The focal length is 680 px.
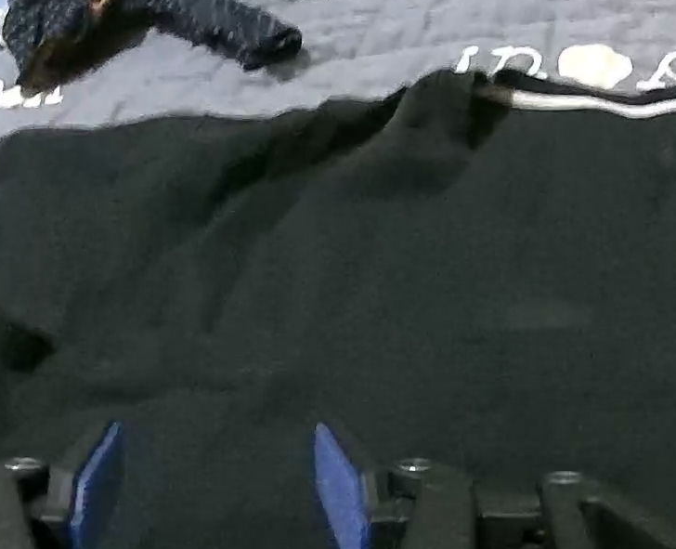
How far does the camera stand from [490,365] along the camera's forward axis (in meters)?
0.274

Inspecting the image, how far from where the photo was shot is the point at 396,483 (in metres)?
0.101

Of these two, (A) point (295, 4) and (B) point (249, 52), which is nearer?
(B) point (249, 52)

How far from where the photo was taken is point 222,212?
0.383 meters

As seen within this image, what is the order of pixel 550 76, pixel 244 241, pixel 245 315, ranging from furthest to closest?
pixel 550 76 → pixel 244 241 → pixel 245 315

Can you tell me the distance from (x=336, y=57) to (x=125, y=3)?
27.9 centimetres

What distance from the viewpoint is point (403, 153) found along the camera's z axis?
1.211 ft

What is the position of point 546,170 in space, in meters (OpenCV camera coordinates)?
(0.120, -0.058, 0.382)

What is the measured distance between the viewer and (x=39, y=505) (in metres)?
0.088

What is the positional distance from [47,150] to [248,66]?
213 mm

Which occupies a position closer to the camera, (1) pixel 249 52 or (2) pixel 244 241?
(2) pixel 244 241

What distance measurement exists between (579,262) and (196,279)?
18.9 centimetres

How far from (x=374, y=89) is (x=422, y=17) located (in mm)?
144

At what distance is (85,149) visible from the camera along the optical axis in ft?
1.345

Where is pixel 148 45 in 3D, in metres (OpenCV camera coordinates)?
(-0.193, -0.242, 0.679)

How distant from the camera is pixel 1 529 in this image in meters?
0.072

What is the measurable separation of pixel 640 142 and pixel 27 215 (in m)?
0.370

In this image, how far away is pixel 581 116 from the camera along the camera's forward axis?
0.426 metres

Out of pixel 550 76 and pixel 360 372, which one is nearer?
pixel 360 372

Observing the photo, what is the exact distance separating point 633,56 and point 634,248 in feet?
0.818

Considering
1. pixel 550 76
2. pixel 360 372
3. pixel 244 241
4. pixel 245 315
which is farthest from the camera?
pixel 550 76

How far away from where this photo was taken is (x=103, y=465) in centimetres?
10.4

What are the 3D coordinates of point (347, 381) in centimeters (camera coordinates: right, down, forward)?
(0.4, 4.3, 28.1)
